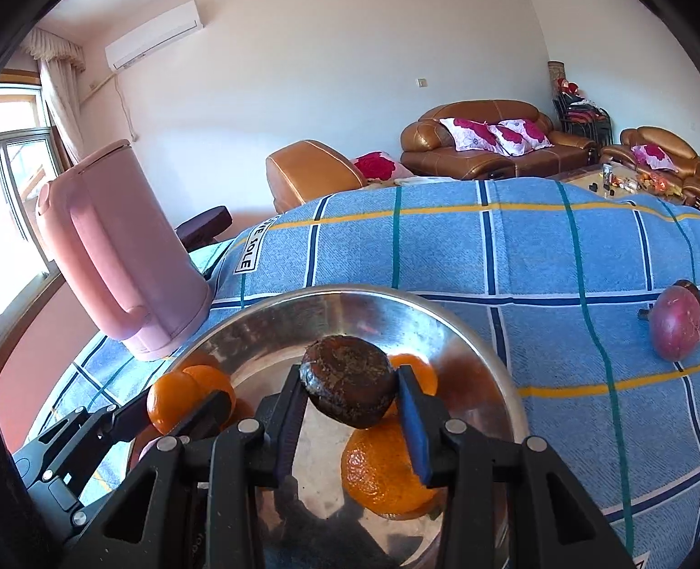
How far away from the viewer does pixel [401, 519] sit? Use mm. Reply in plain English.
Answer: Around 96 millimetres.
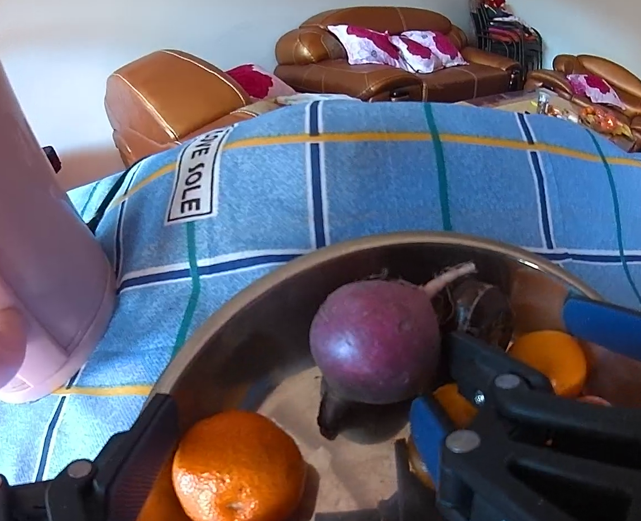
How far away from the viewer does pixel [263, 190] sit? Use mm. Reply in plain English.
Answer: Around 204 millimetres.
